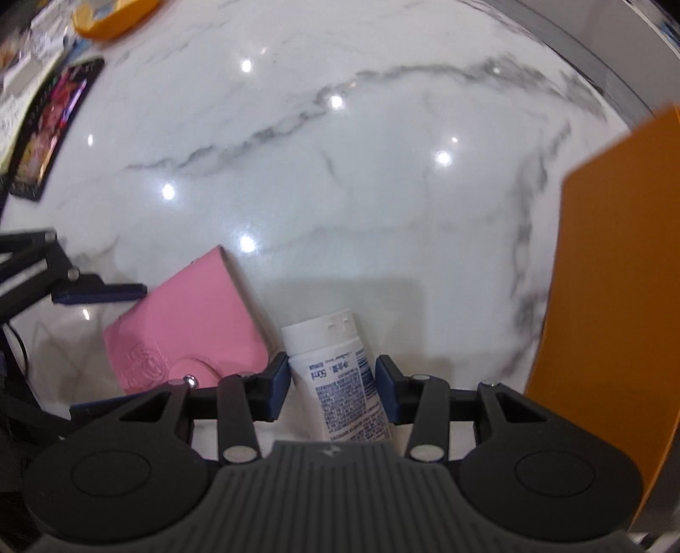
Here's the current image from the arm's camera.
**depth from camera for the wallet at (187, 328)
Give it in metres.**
0.185

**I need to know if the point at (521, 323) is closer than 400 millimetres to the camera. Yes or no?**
yes

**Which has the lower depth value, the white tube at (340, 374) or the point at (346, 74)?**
white tube at (340, 374)

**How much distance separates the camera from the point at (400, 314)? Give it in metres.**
0.189

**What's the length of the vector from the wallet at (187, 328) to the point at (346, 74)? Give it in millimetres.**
214

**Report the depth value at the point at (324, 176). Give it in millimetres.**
200

